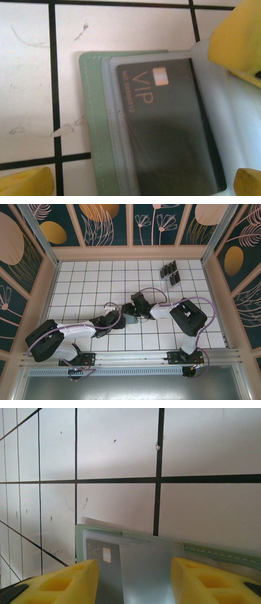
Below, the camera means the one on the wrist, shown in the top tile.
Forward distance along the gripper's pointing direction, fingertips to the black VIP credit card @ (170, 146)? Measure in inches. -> The black VIP credit card @ (170, 146): 0.7 in.
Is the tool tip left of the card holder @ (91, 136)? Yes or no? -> No
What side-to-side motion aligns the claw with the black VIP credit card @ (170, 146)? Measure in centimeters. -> 1.5 cm right to line up with the black VIP credit card @ (170, 146).
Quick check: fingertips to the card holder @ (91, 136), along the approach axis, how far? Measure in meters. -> 0.017 m from the fingertips.
